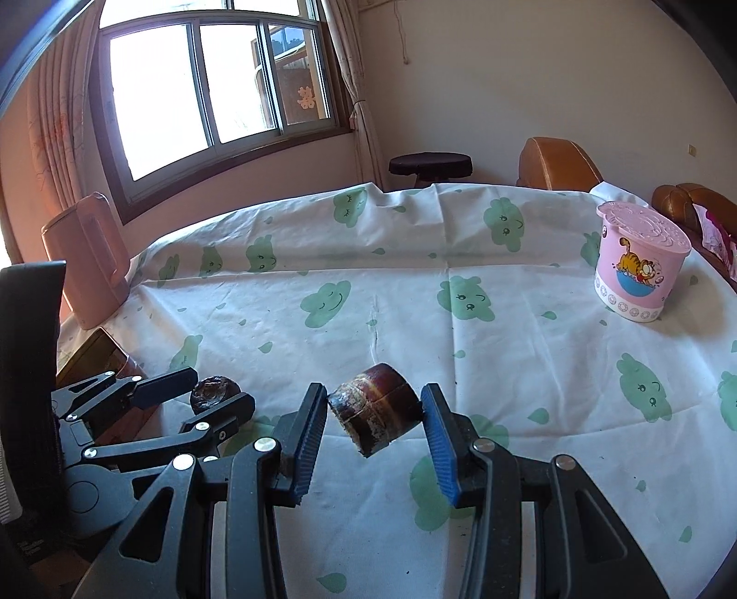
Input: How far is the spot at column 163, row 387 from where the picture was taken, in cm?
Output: 14.3 centimetres.
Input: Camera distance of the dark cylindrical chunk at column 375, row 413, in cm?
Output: 10.5 centimetres.
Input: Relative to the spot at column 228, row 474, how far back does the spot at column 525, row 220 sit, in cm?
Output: 19.2 centimetres.
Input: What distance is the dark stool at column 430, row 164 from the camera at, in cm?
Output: 164.9 centimetres.
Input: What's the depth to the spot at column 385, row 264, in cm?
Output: 29.0 centimetres.
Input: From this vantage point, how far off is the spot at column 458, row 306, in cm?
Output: 22.3 centimetres.
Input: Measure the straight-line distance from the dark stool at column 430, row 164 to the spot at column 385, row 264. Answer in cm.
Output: 170.6 centimetres.
